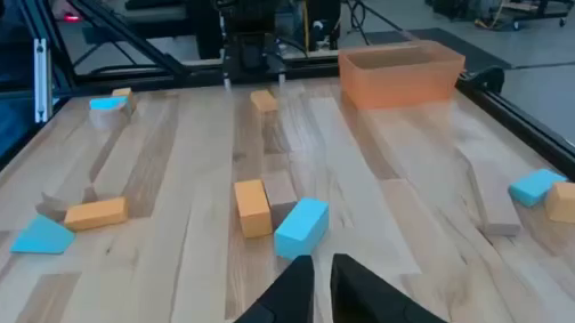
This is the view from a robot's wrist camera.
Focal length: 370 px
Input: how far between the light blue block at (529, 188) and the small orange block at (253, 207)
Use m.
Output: 0.300 m
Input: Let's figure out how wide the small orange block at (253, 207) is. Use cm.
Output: 3.0 cm
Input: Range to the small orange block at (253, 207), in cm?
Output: 37.0 cm
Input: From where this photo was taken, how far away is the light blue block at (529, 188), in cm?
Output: 40.0 cm
